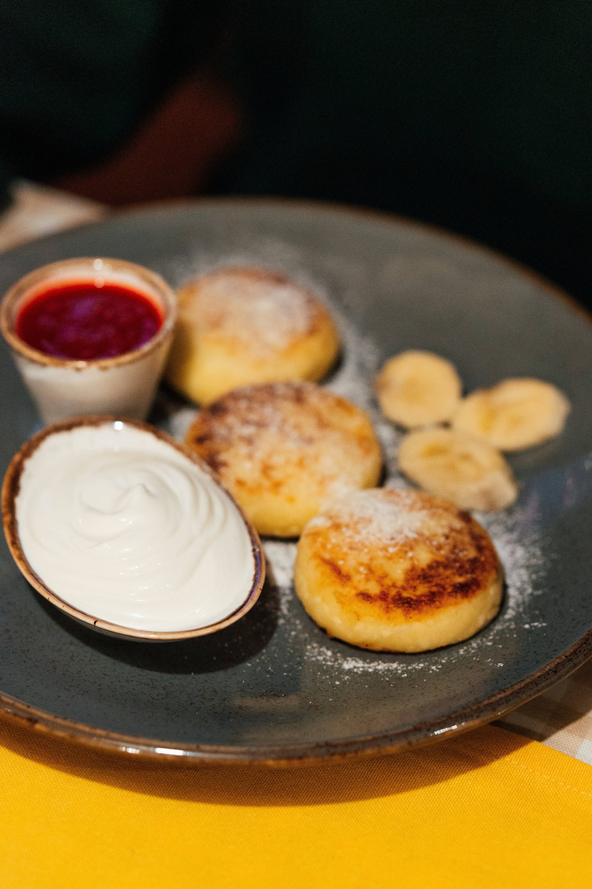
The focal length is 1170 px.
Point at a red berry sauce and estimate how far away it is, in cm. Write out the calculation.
Position in the image: (89, 320)
Edge pixels: (16, 325), (162, 318)
Size in pixels = √((162 - 16)² + (325 - 318)²) = 146 px
Real size ≈ 5.4 cm
Distance from the camera = focal length × real size / size in pixels = 1170 × 5.4 / 146 = 43.3 cm
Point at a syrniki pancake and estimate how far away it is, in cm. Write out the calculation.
Position in the image: (397, 572)
Edge pixels: (296, 557), (500, 584)
Size in pixels = √((500 - 296)² + (584 - 557)²) = 206 px
Real size ≈ 6.6 cm
Distance from the camera = focal length × real size / size in pixels = 1170 × 6.6 / 206 = 37.5 cm
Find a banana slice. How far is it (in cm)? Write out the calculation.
Position in the image: (458, 469)
Edge pixels: (401, 444), (515, 495)
Size in pixels = √((515 - 401)² + (495 - 444)²) = 125 px
Real size ≈ 4.6 cm
Distance from the camera = focal length × real size / size in pixels = 1170 × 4.6 / 125 = 43.1 cm
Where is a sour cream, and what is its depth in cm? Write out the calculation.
Position in the image: (131, 530)
Edge pixels: (25, 464), (243, 599)
Size in pixels = √((243 - 25)² + (599 - 464)²) = 256 px
Real size ≈ 8.0 cm
Distance from the camera = focal length × real size / size in pixels = 1170 × 8.0 / 256 = 36.6 cm
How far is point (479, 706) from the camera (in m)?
0.341
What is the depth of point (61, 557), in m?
0.362
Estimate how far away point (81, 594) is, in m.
0.355
